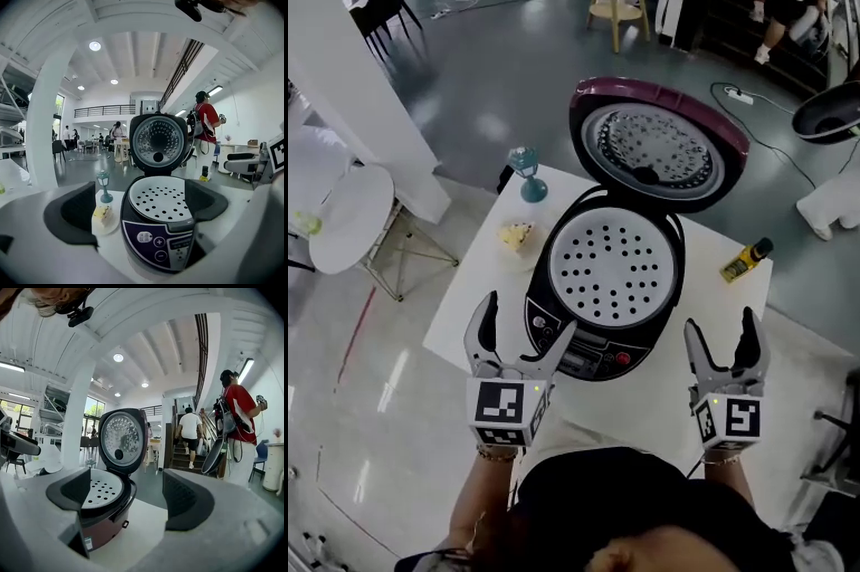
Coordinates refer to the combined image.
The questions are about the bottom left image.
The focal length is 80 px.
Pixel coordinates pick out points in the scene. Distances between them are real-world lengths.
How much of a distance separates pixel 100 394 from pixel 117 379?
205.9cm

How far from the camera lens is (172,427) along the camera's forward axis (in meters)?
2.261

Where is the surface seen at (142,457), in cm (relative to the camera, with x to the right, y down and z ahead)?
(0.2, 9.3, 28.0)

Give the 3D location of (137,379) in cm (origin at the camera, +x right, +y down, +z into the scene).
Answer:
(-20.9, -380.8, 579.0)

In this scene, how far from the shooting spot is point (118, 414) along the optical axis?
1.082 feet

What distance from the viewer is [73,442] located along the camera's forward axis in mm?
959

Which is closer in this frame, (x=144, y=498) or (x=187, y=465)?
(x=144, y=498)

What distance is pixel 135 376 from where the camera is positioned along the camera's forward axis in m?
5.424

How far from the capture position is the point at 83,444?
255.1 centimetres

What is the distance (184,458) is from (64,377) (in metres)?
4.493

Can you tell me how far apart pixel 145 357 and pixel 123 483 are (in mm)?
5798

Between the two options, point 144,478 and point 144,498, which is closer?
point 144,498

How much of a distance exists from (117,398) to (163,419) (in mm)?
6449

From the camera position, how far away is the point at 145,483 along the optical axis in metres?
1.551

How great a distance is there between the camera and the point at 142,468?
2.362m

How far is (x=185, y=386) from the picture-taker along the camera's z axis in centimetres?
533.2

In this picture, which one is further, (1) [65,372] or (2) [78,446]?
(1) [65,372]
